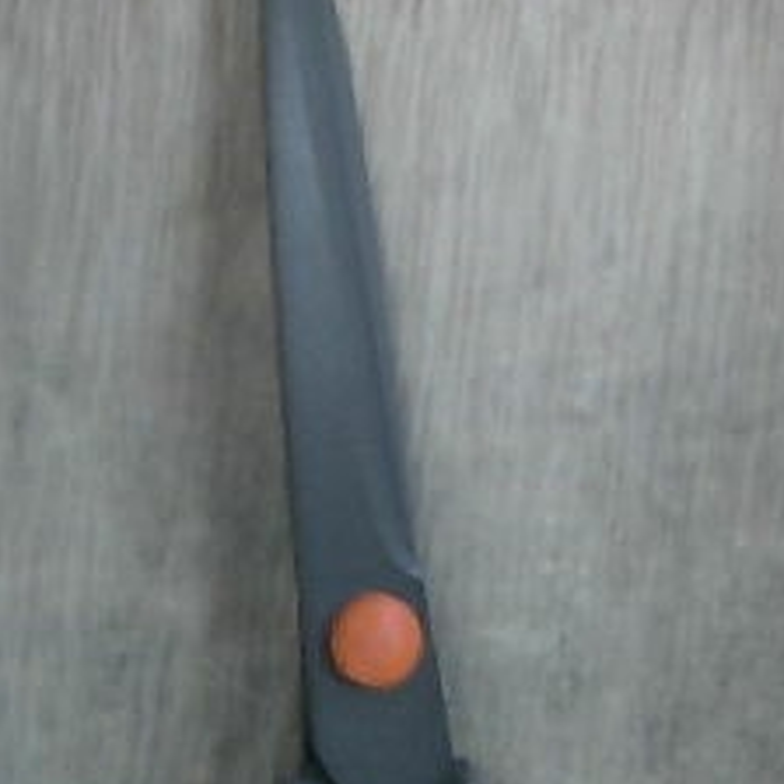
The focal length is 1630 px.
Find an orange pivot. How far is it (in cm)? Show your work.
Position in the image: (379, 642)
Edges: (378, 593), (378, 687)
Apparent size = 687 - 593 = 94 px
Real size ≈ 1.0 cm
Distance = focal length * real size / apparent size = 1630 * 1.0 / 94 = 17.3 cm
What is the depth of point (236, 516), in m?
0.179
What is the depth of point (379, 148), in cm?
17.9
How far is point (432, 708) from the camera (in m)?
0.176
